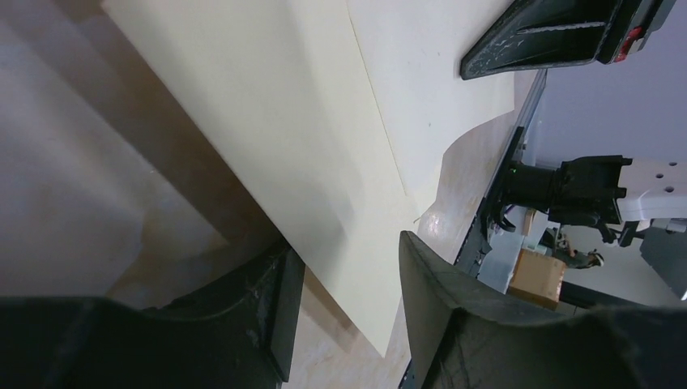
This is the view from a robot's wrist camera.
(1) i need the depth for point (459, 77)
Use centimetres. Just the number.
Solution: 23.0
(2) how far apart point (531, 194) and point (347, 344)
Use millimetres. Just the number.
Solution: 386
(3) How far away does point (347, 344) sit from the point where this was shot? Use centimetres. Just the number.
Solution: 22.1
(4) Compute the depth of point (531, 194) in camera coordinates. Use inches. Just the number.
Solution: 19.4
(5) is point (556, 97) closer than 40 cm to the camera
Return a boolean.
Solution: false
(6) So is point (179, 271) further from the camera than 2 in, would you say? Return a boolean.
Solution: true
